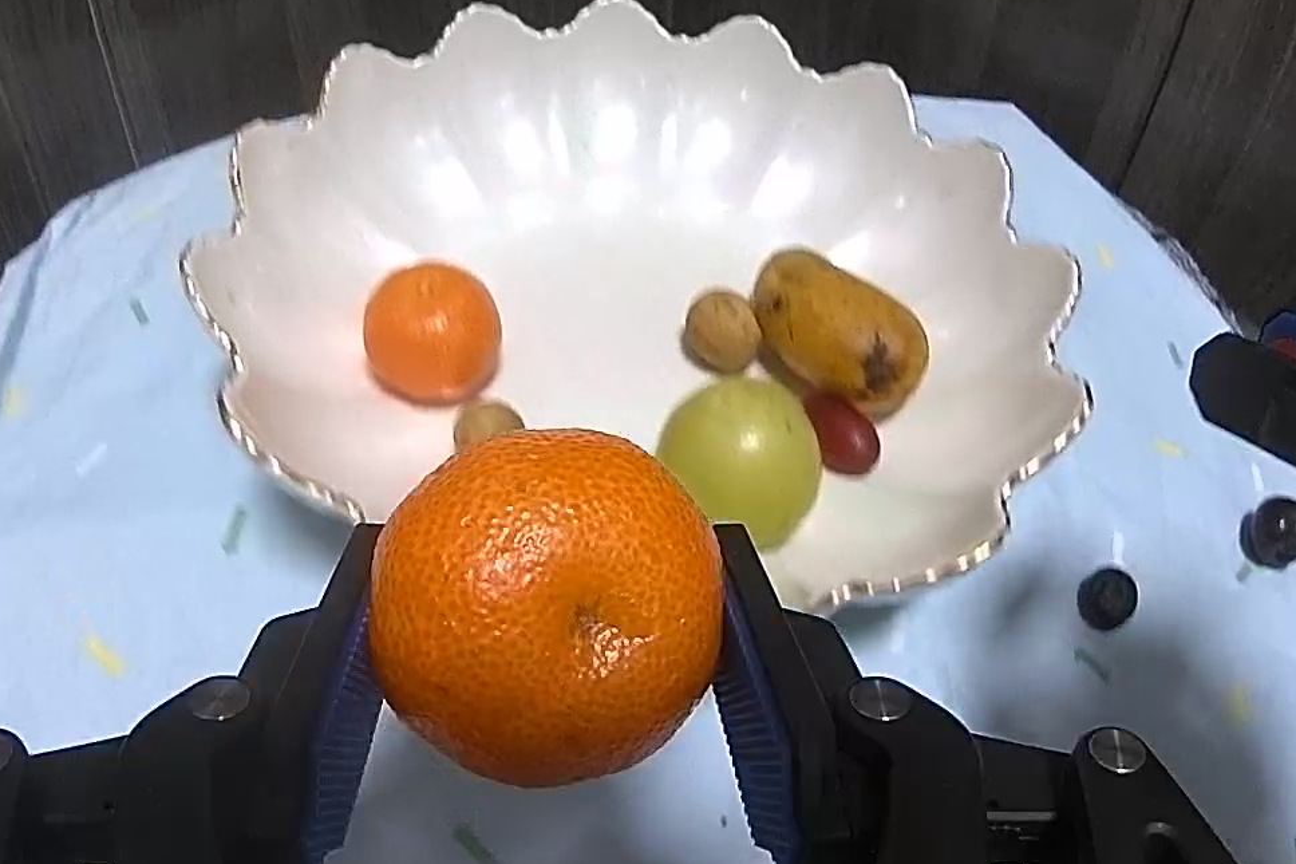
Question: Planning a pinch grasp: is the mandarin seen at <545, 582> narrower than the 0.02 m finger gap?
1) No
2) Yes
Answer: 1

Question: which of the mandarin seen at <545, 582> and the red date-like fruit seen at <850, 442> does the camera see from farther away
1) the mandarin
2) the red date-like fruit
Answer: 2

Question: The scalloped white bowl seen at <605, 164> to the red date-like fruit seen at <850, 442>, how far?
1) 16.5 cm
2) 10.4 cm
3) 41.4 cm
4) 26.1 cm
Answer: 1

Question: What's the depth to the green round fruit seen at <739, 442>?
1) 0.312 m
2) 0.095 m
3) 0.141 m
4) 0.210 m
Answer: 4

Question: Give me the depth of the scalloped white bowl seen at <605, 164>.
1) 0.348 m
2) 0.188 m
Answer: 1

